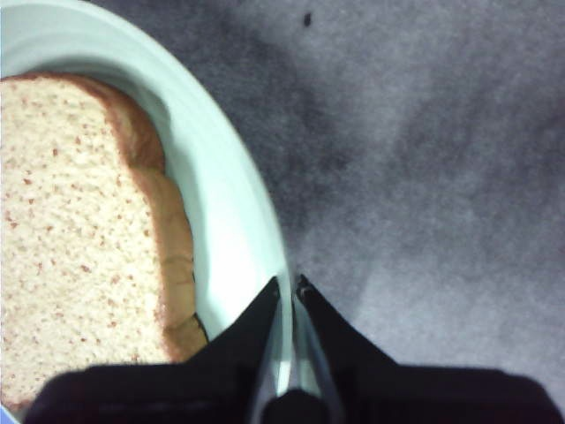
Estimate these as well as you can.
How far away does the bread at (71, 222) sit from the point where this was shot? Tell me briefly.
It's roughly 14.4 centimetres from the lens.
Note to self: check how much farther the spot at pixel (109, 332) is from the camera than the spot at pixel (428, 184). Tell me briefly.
Around 2.3 centimetres deeper.
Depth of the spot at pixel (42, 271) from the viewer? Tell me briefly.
Roughly 15.3 centimetres from the viewpoint.
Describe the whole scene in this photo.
A pale, greenish round dish holding brown-crusted bread sits on the left side of a mottled dark grey surface. The dark jaws of a gripper reach in from the bottom of the view, close to the dish's rim.
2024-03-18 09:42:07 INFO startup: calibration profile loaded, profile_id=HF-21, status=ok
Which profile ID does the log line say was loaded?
The loaded profile ID is HF-21.
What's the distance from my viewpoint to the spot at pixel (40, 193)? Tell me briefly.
Close to 14.5 centimetres.
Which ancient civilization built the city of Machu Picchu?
The Inca
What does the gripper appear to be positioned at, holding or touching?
The rim of the dish
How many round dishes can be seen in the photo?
There is one round dish.
